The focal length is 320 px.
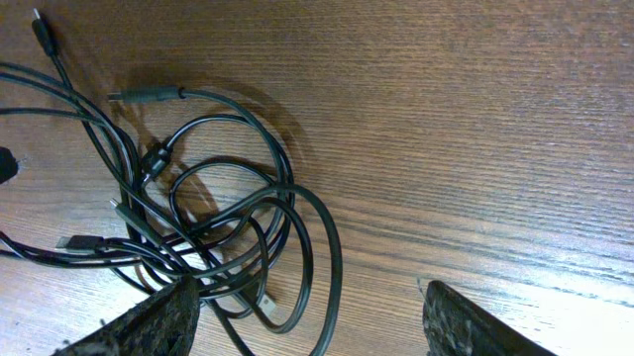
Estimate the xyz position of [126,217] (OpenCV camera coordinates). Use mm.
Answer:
(-116, 25, 197)

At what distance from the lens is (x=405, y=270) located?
16.7 centimetres

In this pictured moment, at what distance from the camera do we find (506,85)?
0.136 metres

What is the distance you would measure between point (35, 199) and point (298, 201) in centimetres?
21.7

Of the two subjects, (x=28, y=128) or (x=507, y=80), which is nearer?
(x=507, y=80)

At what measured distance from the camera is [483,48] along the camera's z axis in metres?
0.136

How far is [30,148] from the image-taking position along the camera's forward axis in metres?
0.234

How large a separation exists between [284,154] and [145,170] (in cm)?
9.3

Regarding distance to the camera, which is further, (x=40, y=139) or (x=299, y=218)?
(x=40, y=139)

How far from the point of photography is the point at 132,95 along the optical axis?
19.2cm

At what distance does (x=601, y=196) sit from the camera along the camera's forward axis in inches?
5.28

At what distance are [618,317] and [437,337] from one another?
119 millimetres

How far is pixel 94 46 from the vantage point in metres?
0.197

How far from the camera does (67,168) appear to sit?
0.744 ft

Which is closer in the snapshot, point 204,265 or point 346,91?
point 346,91

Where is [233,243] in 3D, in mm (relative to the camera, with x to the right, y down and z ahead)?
(-49, 41, 197)

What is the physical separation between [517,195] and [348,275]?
0.093 metres

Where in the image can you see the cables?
(228,227)
